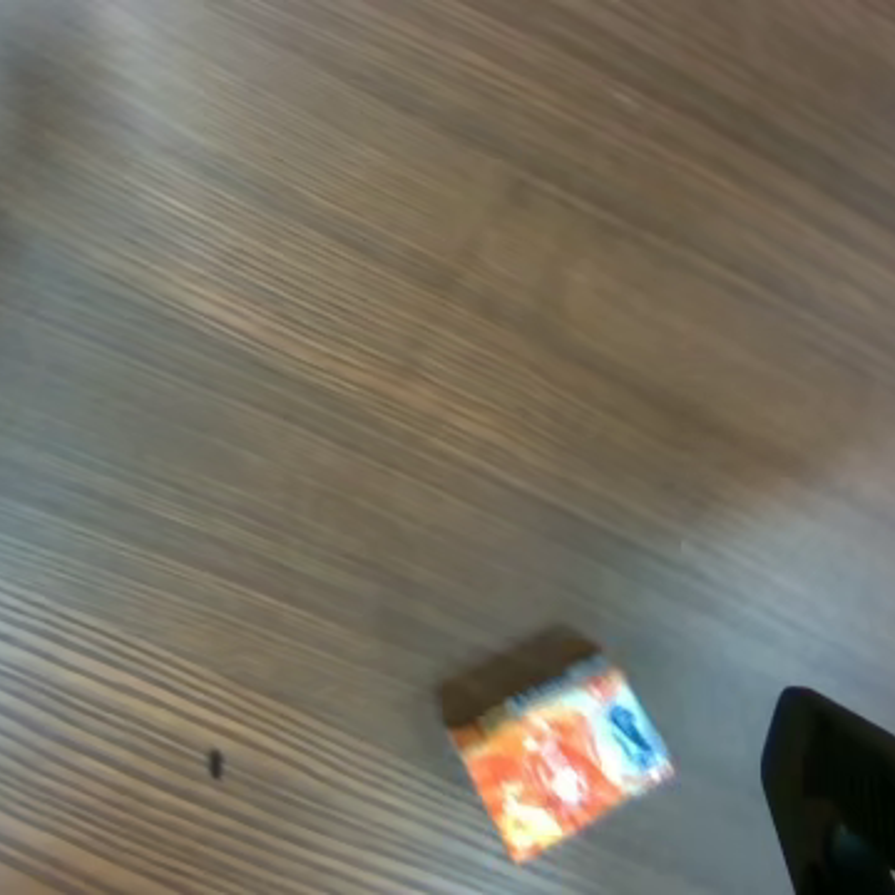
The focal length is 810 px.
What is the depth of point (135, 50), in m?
0.28
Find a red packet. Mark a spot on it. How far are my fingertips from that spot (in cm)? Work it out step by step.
Where the fingertips would meet: pixel (356, 734), depth ~ 9.5 cm
Red packet: pixel (565, 749), depth ~ 30.6 cm
Forward = object depth - fingertip depth = 30.6 - 9.5 = 21.1 cm
Right of the fingertips ~ 7.7 cm
Down from the fingertips ~ 8.1 cm
Total distance = sqrt(forward**2 + right**2 + down**2) = sqrt(21.1**2 + 7.7**2 + 8.1**2) = 23.9 cm
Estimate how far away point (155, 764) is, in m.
0.32
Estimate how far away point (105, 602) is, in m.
0.31
